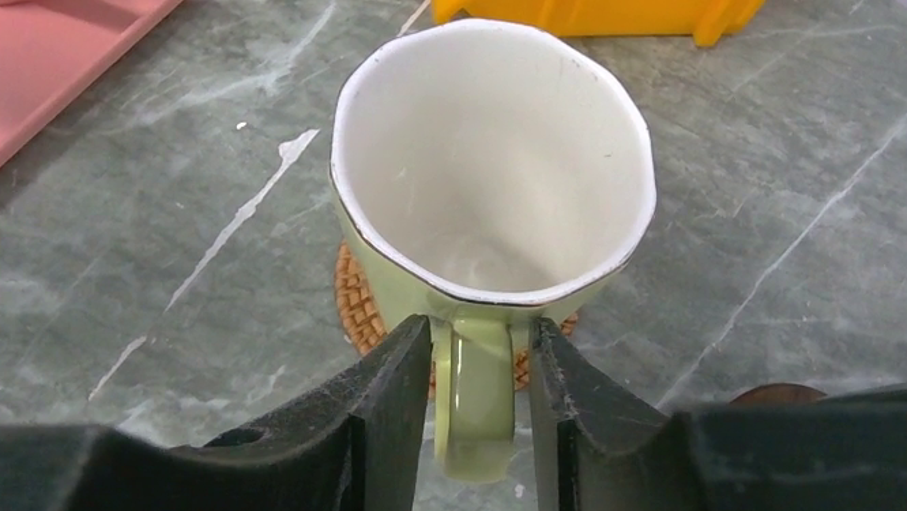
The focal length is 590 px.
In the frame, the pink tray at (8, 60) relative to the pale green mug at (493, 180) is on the left.
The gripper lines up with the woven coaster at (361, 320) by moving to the left.
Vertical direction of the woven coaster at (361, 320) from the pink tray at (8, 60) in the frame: down
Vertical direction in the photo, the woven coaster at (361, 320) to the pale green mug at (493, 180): up.
